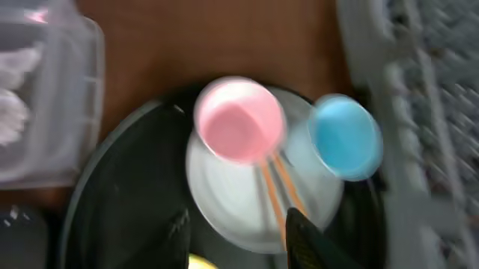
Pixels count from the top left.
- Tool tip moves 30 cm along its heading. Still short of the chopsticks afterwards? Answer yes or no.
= No
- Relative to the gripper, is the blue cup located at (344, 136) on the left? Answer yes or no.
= No
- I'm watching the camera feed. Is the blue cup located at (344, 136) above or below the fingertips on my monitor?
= Above
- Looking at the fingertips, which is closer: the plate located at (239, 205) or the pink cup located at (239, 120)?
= pink cup
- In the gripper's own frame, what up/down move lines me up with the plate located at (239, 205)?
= 12.7 cm down
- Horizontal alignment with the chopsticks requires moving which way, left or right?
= right
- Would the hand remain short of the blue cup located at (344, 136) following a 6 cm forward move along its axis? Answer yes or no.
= Yes
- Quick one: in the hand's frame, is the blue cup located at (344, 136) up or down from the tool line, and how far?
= 3.8 cm down
